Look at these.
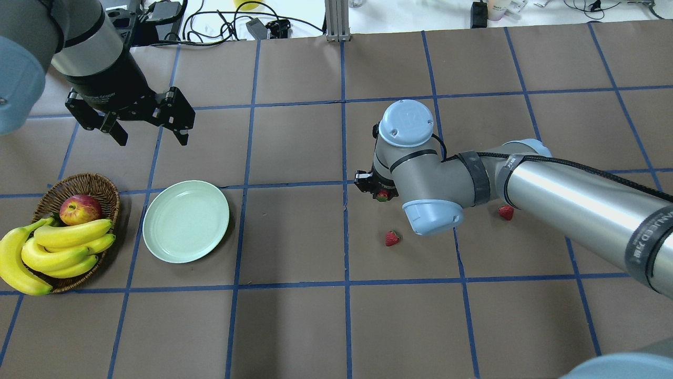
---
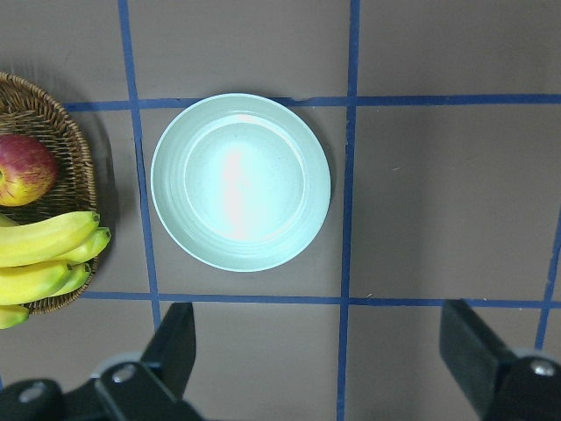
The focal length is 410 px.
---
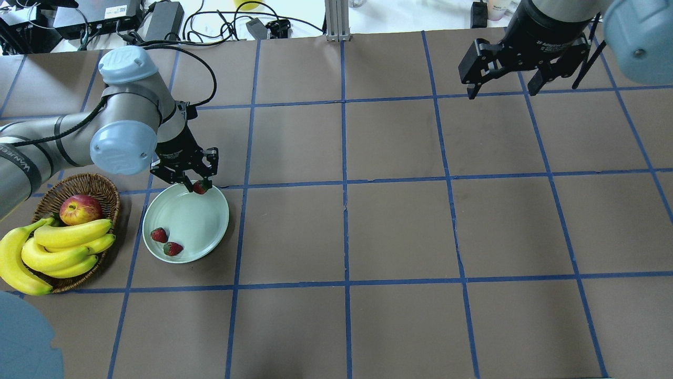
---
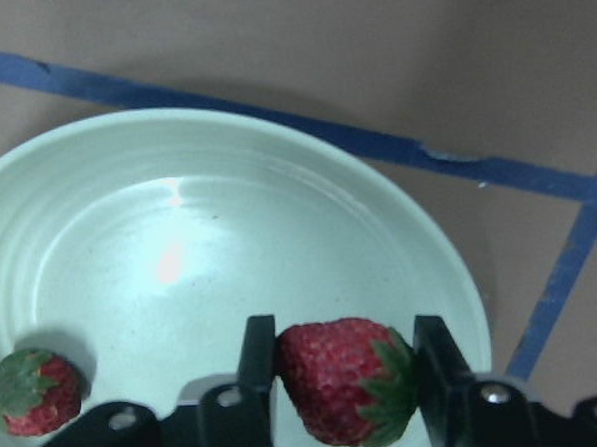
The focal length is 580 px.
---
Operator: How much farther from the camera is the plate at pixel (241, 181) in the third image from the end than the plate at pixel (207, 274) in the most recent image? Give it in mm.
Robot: 253 millimetres
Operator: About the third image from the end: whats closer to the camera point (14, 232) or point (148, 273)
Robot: Point (14, 232)
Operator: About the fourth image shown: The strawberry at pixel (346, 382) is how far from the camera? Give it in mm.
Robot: 133 millimetres
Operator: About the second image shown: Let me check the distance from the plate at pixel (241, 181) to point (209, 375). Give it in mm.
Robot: 272 millimetres
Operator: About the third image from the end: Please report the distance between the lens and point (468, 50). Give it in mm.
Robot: 416 millimetres
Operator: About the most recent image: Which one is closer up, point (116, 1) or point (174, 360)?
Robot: Point (116, 1)
